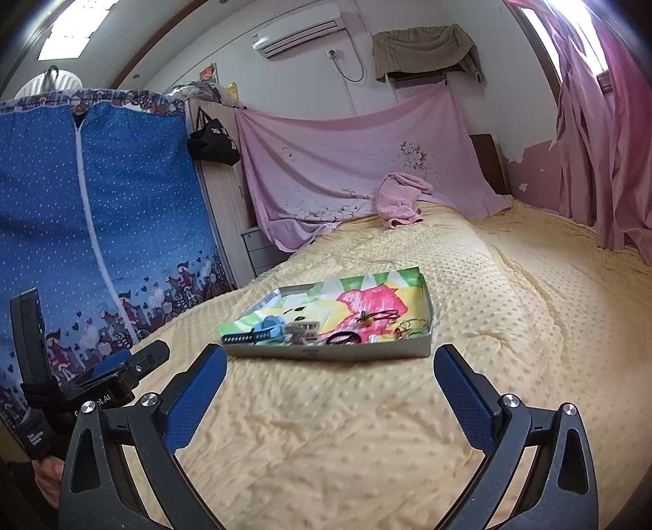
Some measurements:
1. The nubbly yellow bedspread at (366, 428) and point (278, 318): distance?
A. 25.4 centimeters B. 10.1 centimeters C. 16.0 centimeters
A
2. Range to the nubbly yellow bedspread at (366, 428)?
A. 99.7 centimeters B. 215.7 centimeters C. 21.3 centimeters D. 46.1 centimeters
C
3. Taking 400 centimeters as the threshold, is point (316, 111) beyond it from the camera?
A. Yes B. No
B
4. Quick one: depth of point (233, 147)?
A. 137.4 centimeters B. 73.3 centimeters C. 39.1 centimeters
A
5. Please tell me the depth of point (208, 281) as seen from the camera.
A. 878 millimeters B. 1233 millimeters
B
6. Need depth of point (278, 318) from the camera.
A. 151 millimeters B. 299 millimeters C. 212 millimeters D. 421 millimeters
D
